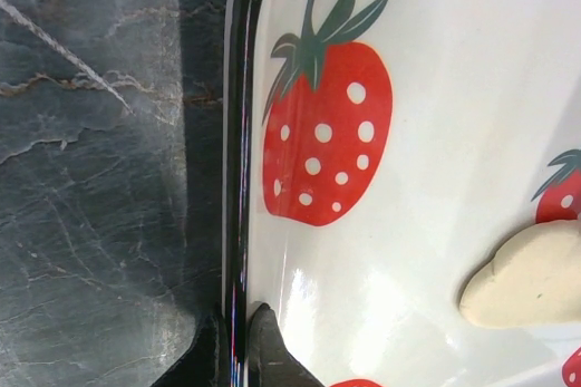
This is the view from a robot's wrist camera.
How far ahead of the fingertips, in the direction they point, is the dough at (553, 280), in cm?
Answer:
4.6 cm.
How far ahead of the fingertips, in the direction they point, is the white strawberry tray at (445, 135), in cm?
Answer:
4.2 cm.
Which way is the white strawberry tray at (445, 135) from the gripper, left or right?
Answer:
Right.
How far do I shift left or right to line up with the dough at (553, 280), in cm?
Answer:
Right: 13.7 cm.
